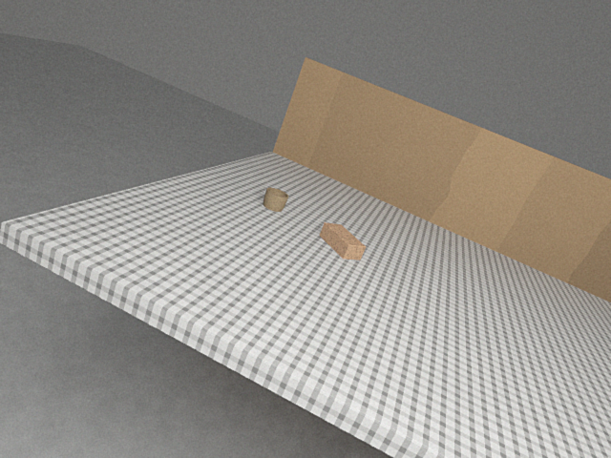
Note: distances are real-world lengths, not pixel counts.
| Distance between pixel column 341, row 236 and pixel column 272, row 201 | 15.4 cm |
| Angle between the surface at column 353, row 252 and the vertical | 0 degrees |
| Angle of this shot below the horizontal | 20 degrees |
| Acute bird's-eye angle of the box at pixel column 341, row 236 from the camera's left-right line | 60 degrees |
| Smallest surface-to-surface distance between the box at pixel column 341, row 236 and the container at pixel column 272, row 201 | 9.2 cm |
